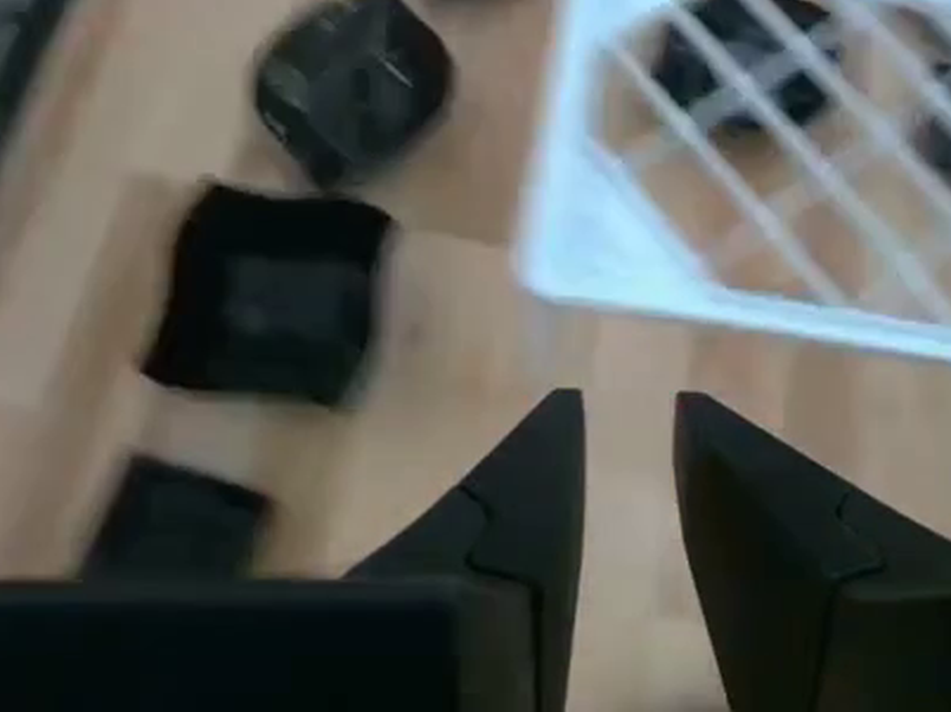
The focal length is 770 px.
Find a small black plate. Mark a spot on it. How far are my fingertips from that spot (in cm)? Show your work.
Where the fingertips would meet: at (634, 421), depth ≈ 10.9 cm
Small black plate: at (185, 521), depth ≈ 30.4 cm
Ahead = object depth − fingertip depth = 30.4 − 10.9 = 19.5 cm
Right of the fingertips ≈ -16.0 cm
Down from the fingertips ≈ 7.4 cm
Total distance = √(ahead² + right² + down²) = √(19.5² + (-16.0)² + 7.4²) = 26.3 cm
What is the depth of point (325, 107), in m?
0.344
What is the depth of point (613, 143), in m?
0.380
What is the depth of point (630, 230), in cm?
20.9
